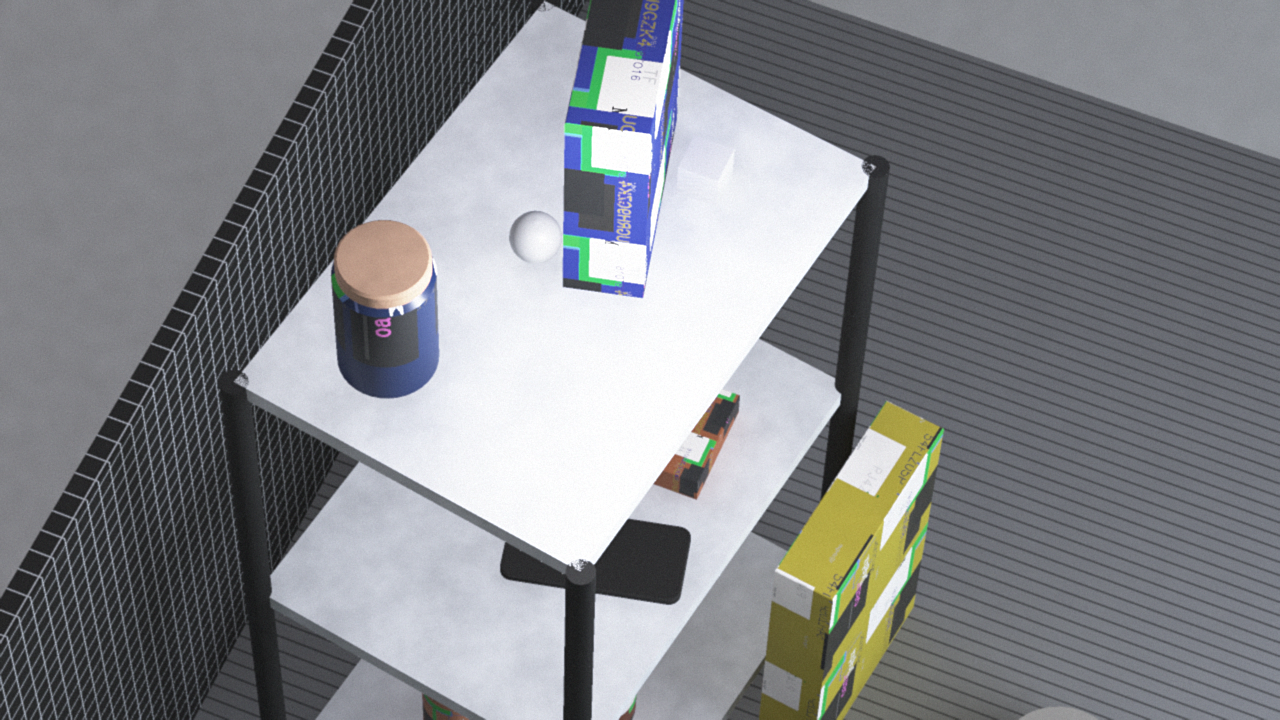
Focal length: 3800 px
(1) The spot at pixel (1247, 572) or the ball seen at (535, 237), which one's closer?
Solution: ball seen at (535, 237)
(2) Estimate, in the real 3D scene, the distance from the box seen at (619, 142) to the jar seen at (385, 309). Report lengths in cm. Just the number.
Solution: 20
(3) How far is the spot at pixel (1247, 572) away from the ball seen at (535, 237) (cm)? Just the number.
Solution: 94
